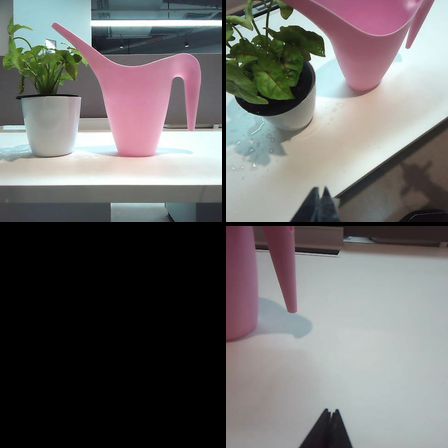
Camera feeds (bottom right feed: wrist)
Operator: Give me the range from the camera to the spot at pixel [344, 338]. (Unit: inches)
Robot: 12.8 in
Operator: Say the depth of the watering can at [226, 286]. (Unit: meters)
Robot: 0.270 m
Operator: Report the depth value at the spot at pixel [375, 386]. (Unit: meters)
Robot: 0.251 m
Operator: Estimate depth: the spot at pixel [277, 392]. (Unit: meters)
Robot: 0.251 m
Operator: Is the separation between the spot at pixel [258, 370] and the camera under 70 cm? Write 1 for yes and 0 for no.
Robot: 1
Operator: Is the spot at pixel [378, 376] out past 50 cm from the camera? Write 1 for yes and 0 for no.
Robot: 0
